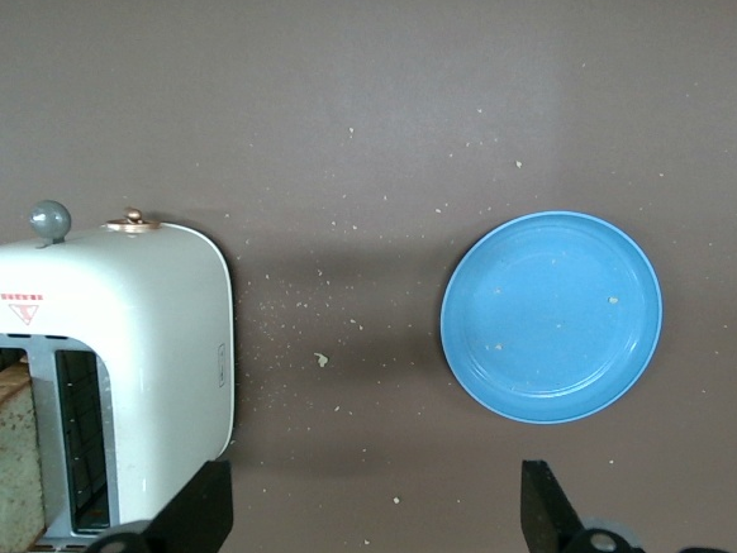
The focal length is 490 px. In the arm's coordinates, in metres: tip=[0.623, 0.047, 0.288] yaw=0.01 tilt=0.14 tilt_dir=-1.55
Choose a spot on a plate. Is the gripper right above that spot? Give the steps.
Plate: pixel (552, 301)
Spot straight below the gripper: (397, 278)
Gap right in the image ≈ 0.143 m
Gap up in the image ≈ -0.024 m
Image right, in the arm's axes = (cos(yaw), sin(yaw)) = (cos(0.01), sin(0.01)) = (1.000, 0.010)
Image up, in the arm's axes = (-sin(yaw), cos(yaw)) = (-0.010, 1.000)
Move = gap right × image right + gap up × image up = 0.143 × (1.000, 0.010) + (-0.024) × (-0.010, 1.000) = (0.143, -0.023) m
New position = tip + move = (0.623, 0.047) + (0.143, -0.023) = (0.766, 0.024) m
Length of the move = √(0.143² + (-0.023)²) = 0.145 m
Lined up (within 0.02 m)? 0.145 ≥ 0.02, so no
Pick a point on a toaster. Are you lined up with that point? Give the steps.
Toaster: pixel (117, 310)
Spot straight below the gripper: (397, 278)
Gap right in the image ≈ -0.164 m
Gap up in the image ≈ 0.021 m, after correcting for the viewing angle (in raw pixels, the point is below the landing spot)
Image right, in the arm's axes = (cos(yaw), sin(yaw)) = (cos(0.01), sin(0.01)) = (1.000, 0.010)
Image up, in the arm's axes = (-sin(yaw), cos(yaw)) = (-0.010, 1.000)
Move = gap right × image right + gap up × image up = -0.164 × (1.000, 0.010) + 0.021 × (-0.010, 1.000) = (-0.164, 0.019) m
New position = tip + move = (0.623, 0.047) + (-0.164, 0.019) = (0.459, 0.066) m
Length of the move = √((-0.164)² + 0.019²) = 0.165 m
Lined up (within 0.02 m)? 0.165 ≥ 0.02, so no
